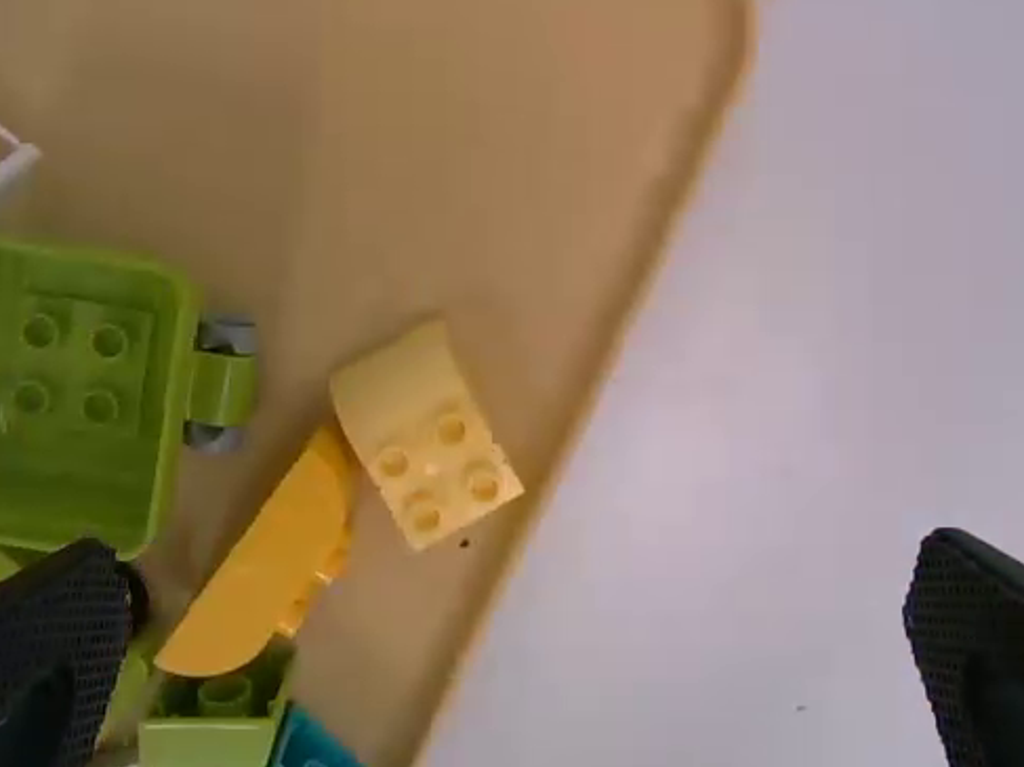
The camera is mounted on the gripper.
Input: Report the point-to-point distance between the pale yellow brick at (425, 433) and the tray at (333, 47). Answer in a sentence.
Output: The segment joining the pale yellow brick at (425, 433) and the tray at (333, 47) has a length of 102 mm.
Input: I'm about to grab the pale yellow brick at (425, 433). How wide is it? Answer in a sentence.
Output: The real width of the pale yellow brick at (425, 433) is roughly 33 mm.
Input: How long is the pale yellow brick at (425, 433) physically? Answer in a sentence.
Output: The estimated length of the pale yellow brick at (425, 433) is 49 mm.
